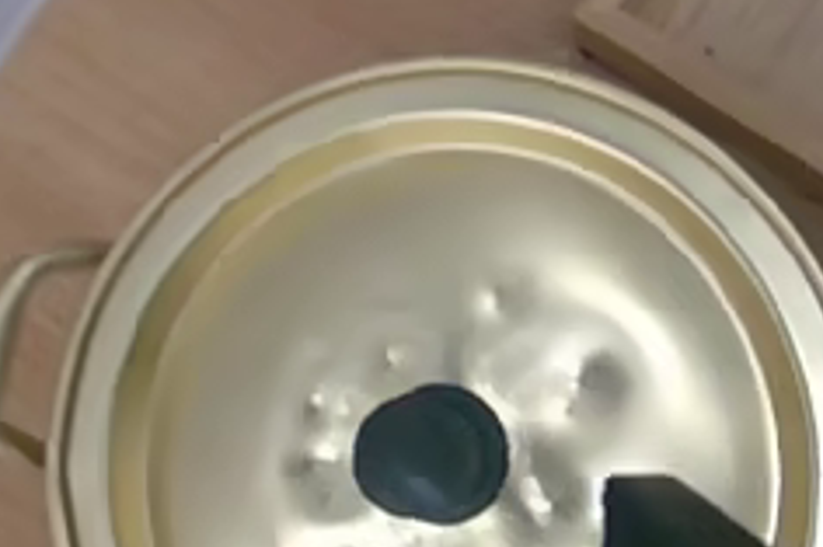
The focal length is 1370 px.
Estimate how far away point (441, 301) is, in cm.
28.7
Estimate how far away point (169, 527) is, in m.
0.292
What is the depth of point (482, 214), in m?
0.291
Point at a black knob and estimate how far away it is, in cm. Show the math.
Location: (434, 454)
Edge pixels: (353, 454), (507, 454)
Apparent span = 507 - 353 = 154 px
Actual span ~ 2.9 cm
Depth = focal length * actual span / apparent span = 1370 * 2.9 / 154 = 25.8 cm
